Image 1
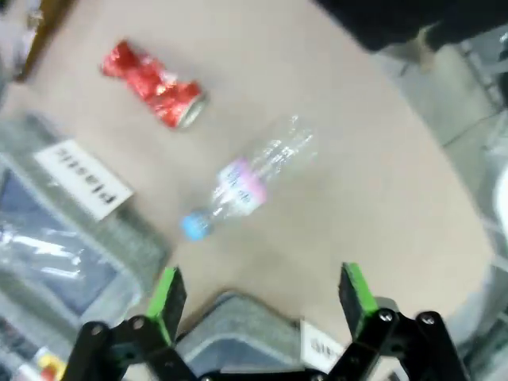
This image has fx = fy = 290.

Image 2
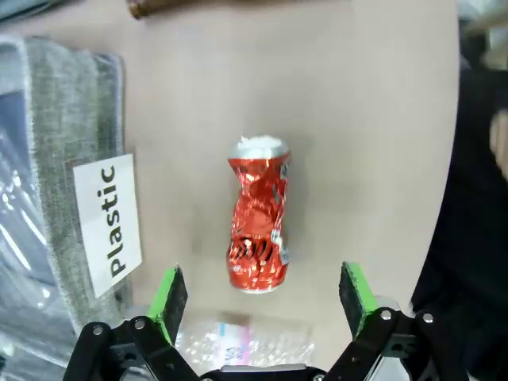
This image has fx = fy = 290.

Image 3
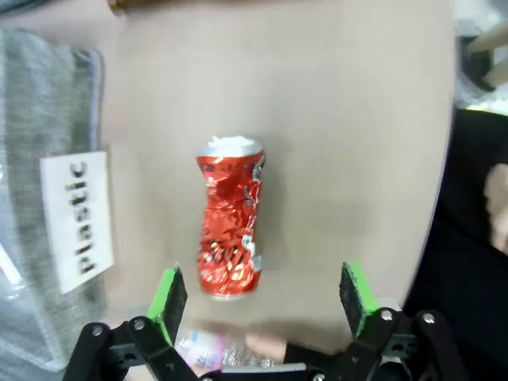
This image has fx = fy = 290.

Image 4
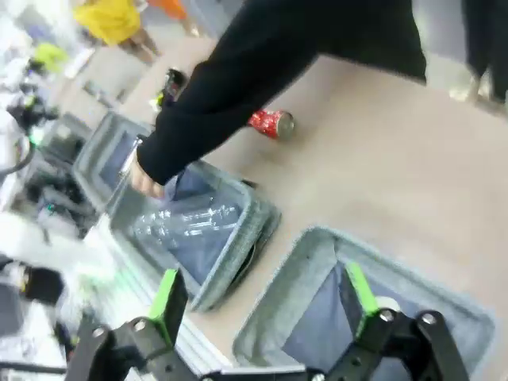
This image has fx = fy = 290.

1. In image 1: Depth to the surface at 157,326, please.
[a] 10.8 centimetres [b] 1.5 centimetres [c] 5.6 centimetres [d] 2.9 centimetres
[a] 10.8 centimetres
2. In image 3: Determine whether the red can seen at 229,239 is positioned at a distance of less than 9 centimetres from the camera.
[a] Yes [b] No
[b] No
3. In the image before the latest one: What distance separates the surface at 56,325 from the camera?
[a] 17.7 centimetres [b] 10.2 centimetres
[a] 17.7 centimetres
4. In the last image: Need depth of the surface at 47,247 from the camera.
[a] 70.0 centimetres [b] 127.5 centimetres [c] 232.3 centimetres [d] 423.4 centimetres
[a] 70.0 centimetres
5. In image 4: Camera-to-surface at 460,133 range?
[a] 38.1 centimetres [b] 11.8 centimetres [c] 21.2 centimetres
[a] 38.1 centimetres
